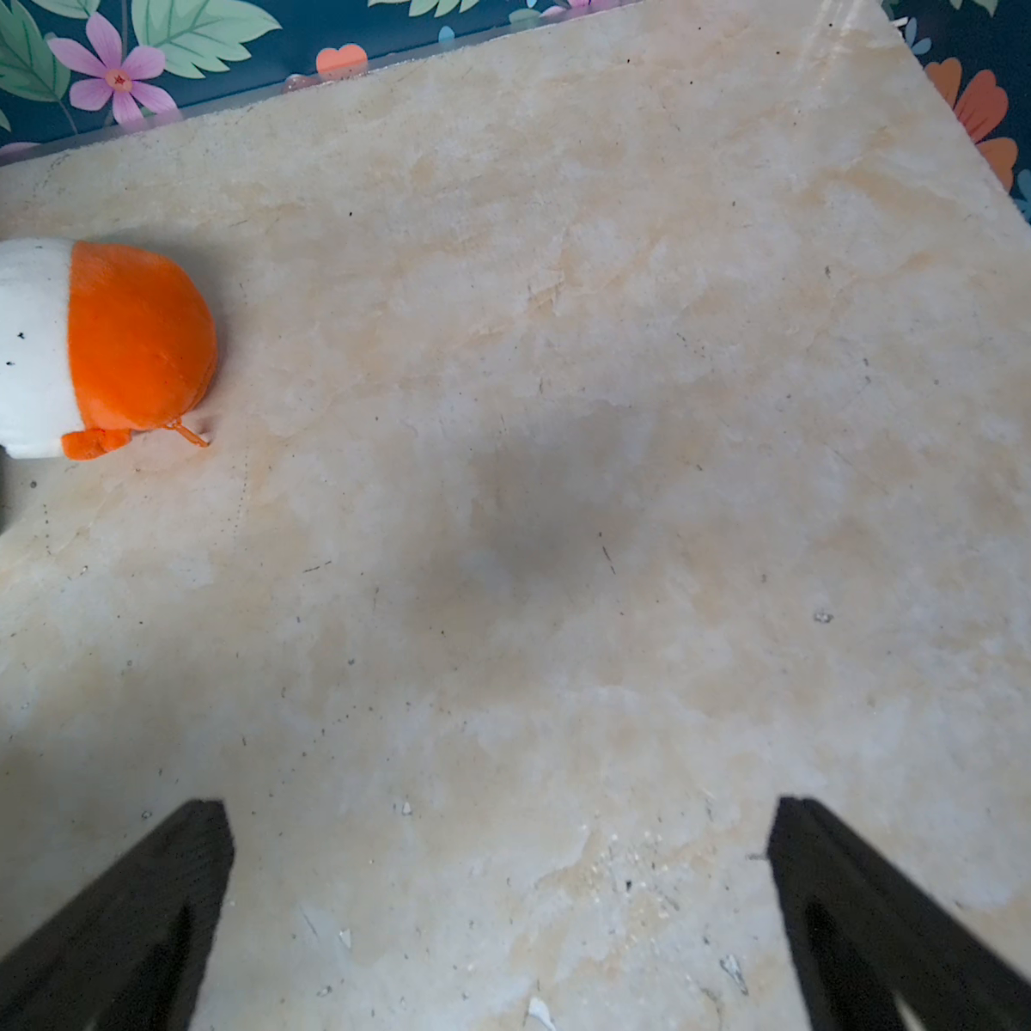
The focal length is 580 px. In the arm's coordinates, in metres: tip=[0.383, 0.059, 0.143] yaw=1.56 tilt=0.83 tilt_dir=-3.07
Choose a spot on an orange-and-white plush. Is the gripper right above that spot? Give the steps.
Orange-and-white plush: at (82, 331)
Going straight down, the gripper lands at: (504, 787)
Gap right in the image ≈ -0.162 m
Gap up in the image ≈ 0.152 m
Image right, in the arm's axes = (cos(yaw), sin(yaw)) = (cos(1.56), sin(1.56)) = (0.011, 1.000)
Image up, in the arm's axes = (-sin(yaw), cos(yaw)) = (-1.000, 0.011)
Move = gap right × image right + gap up × image up = -0.162 × (0.011, 1.000) + 0.152 × (-1.000, 0.011) = (-0.154, -0.160) m
Target = tip + move = (0.383, 0.059) + (-0.154, -0.160) = (0.229, -0.101) m
Distance to move = √((-0.154)² + (-0.160)²) = 0.222 m
Lined up (within 0.02 m)? 0.222 ≥ 0.02, so no
